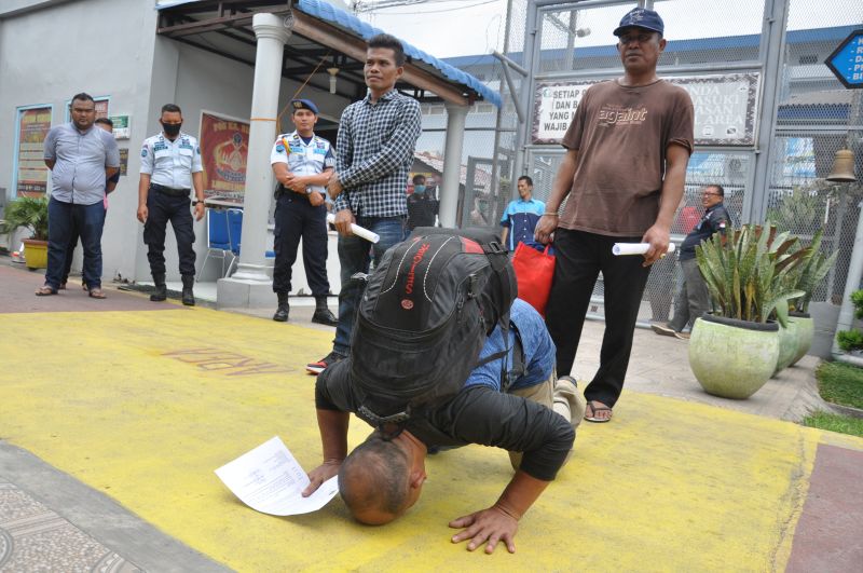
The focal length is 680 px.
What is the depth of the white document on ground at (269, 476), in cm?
202.1
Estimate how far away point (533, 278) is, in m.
3.131
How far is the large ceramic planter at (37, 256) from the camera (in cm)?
825.8
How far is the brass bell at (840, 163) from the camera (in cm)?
674.2
